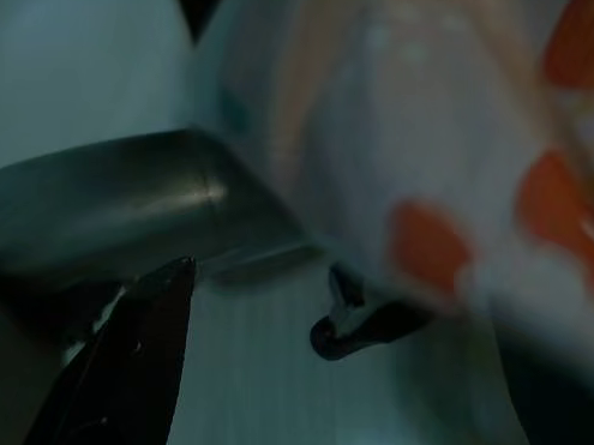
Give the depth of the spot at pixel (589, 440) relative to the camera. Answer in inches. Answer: 2.8 in, roughly.
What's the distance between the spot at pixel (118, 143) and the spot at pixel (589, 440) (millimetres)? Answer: Estimated: 221 mm.
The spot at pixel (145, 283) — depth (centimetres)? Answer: Roughly 9.4 cm.
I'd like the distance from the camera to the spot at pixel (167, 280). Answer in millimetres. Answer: Maybe 95 mm.
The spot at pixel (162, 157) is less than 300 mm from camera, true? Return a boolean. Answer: true
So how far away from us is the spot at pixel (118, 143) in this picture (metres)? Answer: The depth is 0.235 m.
